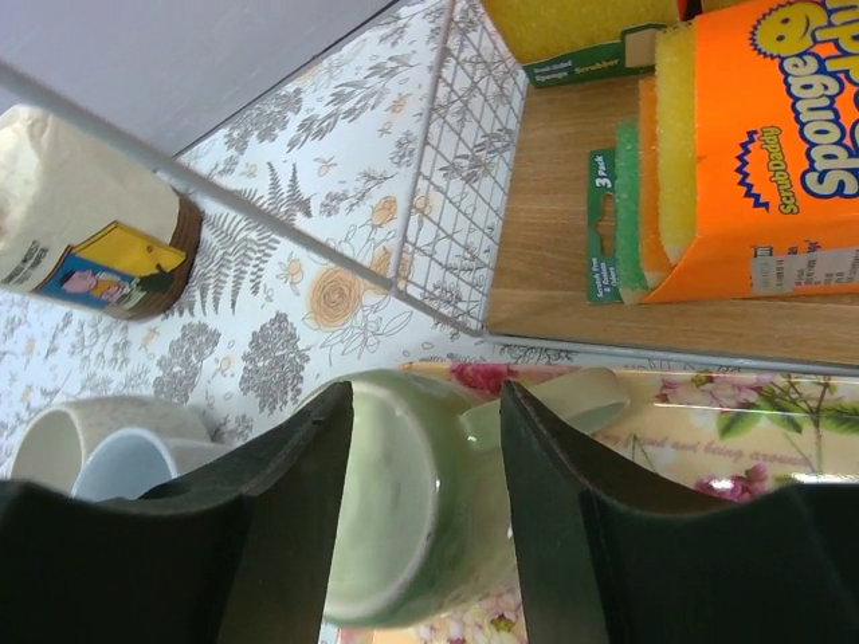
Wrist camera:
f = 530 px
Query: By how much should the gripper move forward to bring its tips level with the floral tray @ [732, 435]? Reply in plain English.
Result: Along the tool axis, the floral tray @ [732, 435] sits beyond the tool tip by 1.2 cm.
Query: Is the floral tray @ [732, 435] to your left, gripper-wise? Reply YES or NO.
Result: NO
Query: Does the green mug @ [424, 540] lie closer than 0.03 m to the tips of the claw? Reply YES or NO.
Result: NO
